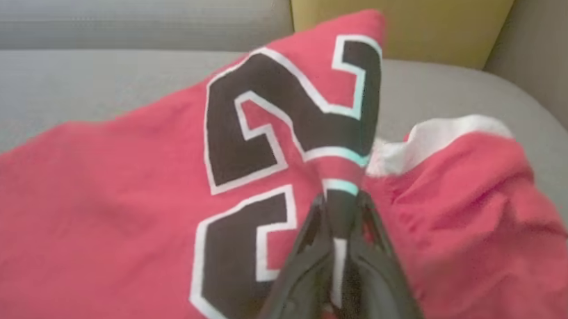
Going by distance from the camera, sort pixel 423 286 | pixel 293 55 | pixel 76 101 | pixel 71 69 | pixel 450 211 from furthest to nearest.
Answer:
pixel 71 69 → pixel 76 101 → pixel 450 211 → pixel 423 286 → pixel 293 55

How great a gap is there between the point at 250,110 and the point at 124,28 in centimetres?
50.3

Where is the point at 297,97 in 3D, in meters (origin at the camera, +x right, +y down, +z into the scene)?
(0.004, -0.018, 0.101)

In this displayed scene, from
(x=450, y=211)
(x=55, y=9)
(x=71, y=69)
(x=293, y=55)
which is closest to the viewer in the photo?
(x=293, y=55)

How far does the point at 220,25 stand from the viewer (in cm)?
54.6

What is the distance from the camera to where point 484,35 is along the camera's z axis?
48.2 cm

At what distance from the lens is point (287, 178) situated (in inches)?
4.30

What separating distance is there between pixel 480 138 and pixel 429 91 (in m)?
0.170

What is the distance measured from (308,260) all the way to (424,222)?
0.323ft

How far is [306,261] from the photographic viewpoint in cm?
7.4

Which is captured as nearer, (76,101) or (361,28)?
(361,28)

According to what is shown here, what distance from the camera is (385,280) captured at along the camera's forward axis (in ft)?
0.215

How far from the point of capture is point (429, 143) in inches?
8.09

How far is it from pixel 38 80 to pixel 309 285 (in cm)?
35.7

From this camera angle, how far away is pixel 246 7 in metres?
0.568

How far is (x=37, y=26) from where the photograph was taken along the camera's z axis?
0.533 m

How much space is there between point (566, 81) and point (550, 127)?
0.350 ft

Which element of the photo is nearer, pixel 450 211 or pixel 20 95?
pixel 450 211

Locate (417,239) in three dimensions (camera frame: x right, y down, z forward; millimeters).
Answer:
(57, 35, 140)

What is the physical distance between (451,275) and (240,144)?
4.04 inches

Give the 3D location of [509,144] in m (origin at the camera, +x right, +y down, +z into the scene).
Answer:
(0.137, -0.009, 0.191)

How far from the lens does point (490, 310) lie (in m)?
0.148

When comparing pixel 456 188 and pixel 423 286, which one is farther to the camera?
pixel 456 188
